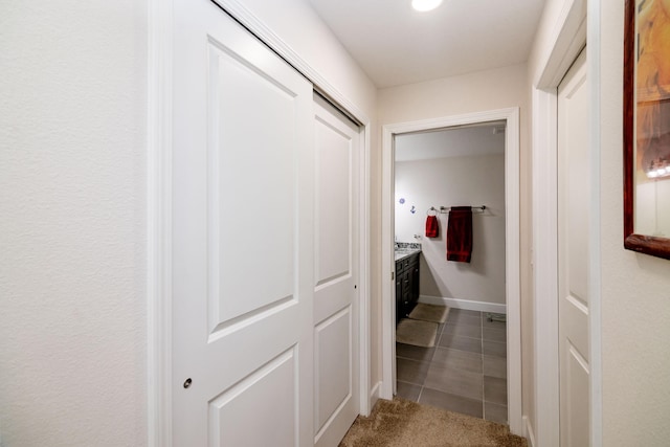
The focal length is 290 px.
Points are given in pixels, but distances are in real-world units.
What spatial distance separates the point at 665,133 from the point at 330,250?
1.35m

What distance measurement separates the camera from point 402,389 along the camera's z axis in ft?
7.75

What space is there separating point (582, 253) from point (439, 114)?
132 centimetres

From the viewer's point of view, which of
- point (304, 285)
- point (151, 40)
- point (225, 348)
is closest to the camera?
point (151, 40)

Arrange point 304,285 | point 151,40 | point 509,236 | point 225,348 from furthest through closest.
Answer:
point 509,236, point 304,285, point 225,348, point 151,40

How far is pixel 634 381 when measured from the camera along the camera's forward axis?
611 mm

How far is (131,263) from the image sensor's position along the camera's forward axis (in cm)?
69

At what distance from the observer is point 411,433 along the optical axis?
73.1 inches

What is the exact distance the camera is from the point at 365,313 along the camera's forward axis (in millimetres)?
2025

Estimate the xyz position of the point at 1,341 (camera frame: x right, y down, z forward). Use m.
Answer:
(-0.57, 0.20, 0.50)

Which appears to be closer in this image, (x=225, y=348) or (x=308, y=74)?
(x=225, y=348)

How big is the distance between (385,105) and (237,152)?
5.24 feet

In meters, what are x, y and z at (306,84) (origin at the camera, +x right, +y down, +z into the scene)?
(-0.14, -0.67, 1.40)

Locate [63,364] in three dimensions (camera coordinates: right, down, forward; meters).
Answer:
(-0.53, 0.28, 0.57)

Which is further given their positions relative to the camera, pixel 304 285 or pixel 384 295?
pixel 384 295

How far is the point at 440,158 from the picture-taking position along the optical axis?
15.5ft

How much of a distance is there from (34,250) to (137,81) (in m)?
0.43

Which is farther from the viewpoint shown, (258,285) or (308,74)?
(308,74)

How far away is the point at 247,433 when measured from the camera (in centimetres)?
105

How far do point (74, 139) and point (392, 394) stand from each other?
94.8 inches

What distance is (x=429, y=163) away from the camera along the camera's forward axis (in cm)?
482

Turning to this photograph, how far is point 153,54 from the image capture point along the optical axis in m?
0.72

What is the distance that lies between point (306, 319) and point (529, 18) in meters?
1.88
